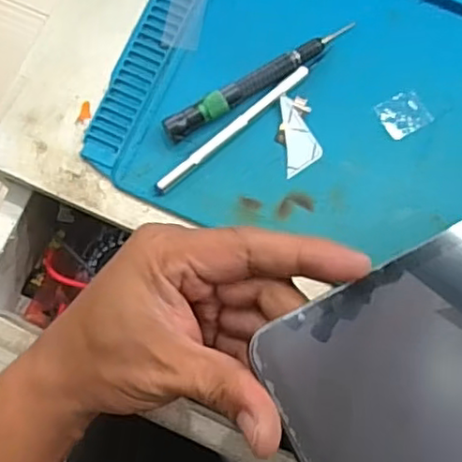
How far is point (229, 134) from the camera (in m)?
0.373
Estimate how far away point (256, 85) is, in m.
0.370
